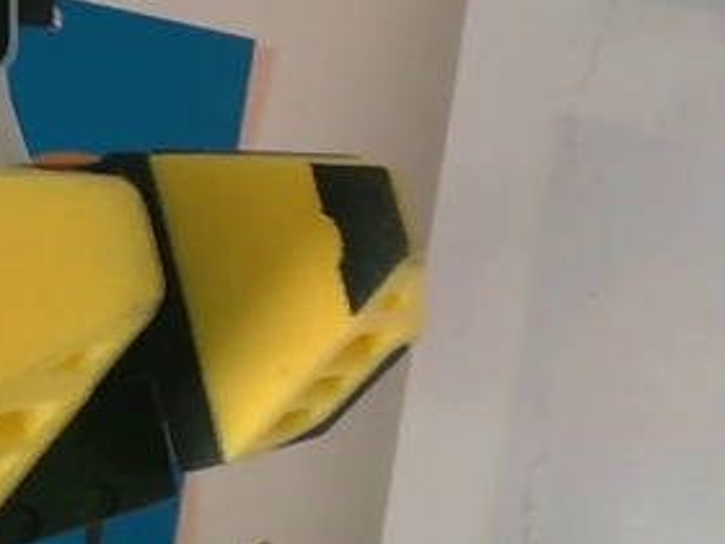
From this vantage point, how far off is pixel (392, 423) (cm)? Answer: 78.0
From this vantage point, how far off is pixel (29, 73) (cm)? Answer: 70.5
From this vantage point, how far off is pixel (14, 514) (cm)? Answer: 17.1
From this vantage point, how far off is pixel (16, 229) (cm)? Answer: 11.1
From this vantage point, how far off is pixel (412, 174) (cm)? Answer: 78.8
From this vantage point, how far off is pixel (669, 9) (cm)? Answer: 46.4
